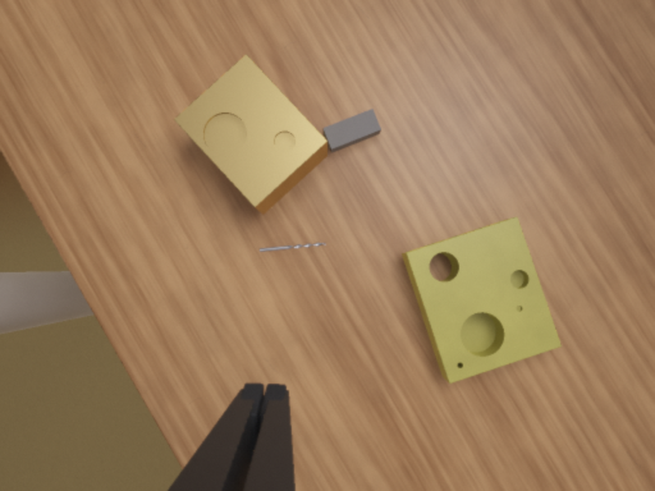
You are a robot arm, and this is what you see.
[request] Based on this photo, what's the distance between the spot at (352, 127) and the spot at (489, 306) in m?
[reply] 0.204
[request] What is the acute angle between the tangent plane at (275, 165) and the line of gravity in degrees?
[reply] 90
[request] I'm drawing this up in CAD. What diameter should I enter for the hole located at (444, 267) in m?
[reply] 0.027
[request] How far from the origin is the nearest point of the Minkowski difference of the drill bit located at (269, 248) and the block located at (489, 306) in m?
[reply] 0.072
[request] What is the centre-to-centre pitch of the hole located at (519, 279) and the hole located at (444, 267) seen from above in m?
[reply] 0.068
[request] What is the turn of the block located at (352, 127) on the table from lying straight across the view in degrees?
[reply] 22
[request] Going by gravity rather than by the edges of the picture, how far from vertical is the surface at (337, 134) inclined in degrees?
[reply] 90
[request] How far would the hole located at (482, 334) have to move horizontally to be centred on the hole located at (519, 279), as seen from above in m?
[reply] 0.059
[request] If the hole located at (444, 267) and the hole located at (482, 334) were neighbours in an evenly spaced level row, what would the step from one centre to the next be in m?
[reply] 0.069
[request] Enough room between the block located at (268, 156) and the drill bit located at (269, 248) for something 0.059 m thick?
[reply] no
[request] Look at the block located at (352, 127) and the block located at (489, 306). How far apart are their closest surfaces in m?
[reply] 0.114
